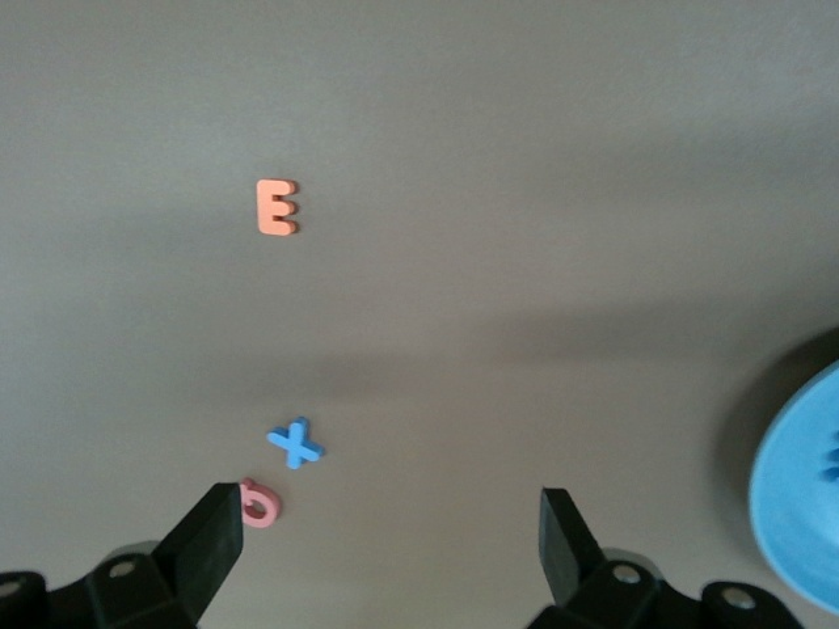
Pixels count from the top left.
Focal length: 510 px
(1) Forward gap along the tool axis between gripper tips and the blue plate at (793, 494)?
Solution: approx. 13.8 centimetres
(2) Which way is the blue plate from the fingertips, left or right, and how far?
Solution: right by 23.5 centimetres
